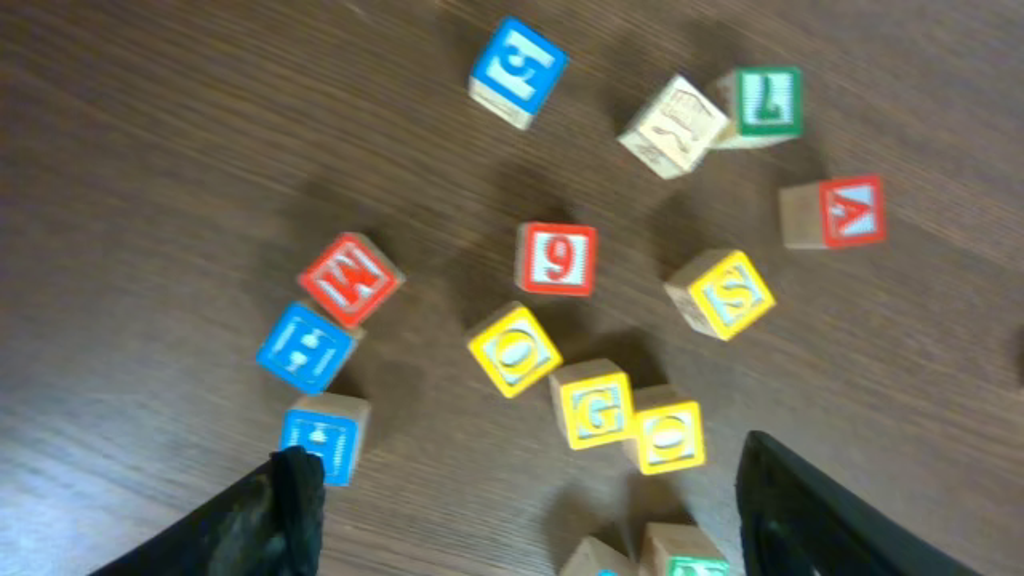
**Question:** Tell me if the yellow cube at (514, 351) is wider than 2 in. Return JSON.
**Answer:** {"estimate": false}

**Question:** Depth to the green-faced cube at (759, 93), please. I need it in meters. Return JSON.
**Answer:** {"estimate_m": 0.229}

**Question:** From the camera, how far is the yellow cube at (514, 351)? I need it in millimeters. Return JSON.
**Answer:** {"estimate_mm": 227}

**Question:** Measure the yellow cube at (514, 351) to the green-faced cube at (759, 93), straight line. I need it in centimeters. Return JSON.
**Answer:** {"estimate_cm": 15.7}

